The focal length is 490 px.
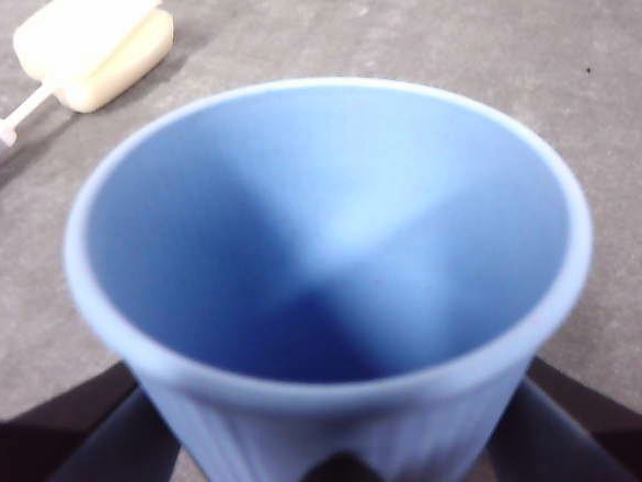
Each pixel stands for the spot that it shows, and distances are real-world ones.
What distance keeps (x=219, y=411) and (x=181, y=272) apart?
0.049 metres

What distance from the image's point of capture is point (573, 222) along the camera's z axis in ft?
0.220

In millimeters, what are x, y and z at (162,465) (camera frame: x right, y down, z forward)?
(-30, 43, 97)

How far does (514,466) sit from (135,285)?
0.247ft

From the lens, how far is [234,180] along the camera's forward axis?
0.105 metres

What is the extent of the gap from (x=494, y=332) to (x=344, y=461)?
44 millimetres

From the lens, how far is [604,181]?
0.212 metres

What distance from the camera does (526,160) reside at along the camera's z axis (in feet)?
0.266

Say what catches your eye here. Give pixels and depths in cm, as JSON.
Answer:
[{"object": "empty cup", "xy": [325, 271], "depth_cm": 12.5}]

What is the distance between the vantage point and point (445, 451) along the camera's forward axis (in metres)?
0.067

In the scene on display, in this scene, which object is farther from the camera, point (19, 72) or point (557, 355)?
point (19, 72)

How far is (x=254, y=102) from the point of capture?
3.92 inches

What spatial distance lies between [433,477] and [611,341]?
129 mm

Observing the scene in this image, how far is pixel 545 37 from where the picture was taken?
0.281 metres

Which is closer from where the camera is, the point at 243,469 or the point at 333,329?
the point at 243,469

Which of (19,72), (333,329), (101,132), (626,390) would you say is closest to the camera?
(333,329)

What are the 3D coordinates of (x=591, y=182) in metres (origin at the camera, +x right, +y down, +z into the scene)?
(0.117, -0.026, 0.213)

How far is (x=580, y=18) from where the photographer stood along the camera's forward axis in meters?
0.289
